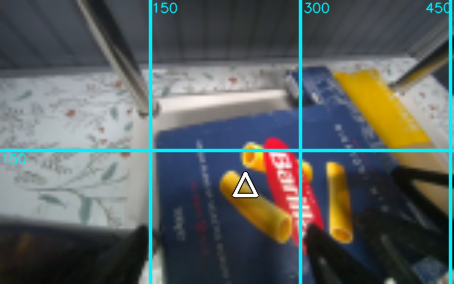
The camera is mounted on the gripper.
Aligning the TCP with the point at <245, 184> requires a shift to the right.
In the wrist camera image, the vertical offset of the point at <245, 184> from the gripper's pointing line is 0.009 m up.
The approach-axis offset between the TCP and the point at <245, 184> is 0.029 m.
